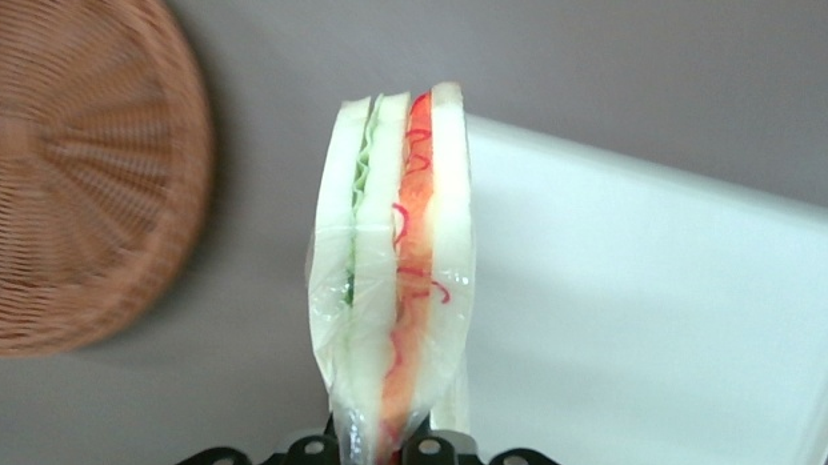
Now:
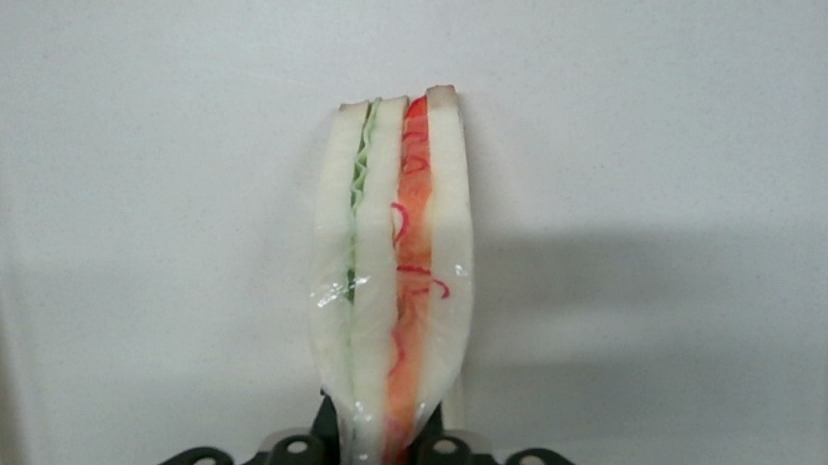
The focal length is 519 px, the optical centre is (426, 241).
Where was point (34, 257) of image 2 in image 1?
hidden
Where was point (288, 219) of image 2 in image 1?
[555, 305]
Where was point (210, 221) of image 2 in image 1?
[512, 293]
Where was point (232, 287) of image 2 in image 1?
[509, 331]
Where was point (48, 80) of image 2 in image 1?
hidden
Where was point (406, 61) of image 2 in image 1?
[647, 247]
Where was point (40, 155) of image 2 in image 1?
hidden
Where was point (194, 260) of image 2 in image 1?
[494, 311]
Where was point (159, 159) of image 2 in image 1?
[498, 253]
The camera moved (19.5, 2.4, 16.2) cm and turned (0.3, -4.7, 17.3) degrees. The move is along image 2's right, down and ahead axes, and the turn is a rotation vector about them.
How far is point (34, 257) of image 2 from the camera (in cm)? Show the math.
In image 1: hidden, so can't triangulate
Depth ~ 22.3 cm
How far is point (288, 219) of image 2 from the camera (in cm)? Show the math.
In image 1: (555, 305)
Lens distortion: small
Corrected for the turn = (555, 305) rotated by (-0.3, 4.7, -17.3) degrees = (615, 261)
Disparity in x = 615 - 288 = 327 px
Pixels from centre = 615 - 426 = 189 px
Depth = (focal length * move right - pixels from centre * move ahead) / disparity = (519 * 19.5 - 189 * 16.2) / 327 = (10120.5 - 3061.8) / 327 = 7058.7 / 327 = 21.6 cm
